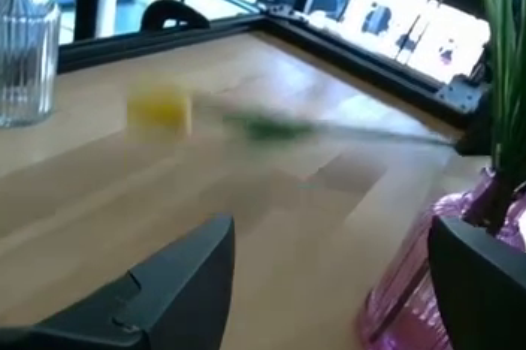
the vase located at column 12, row 12 sideways distance from gripper	0.19 m to the left
forward distance from fingertips along the gripper's axis to the vase located at column 12, row 12	0.25 m
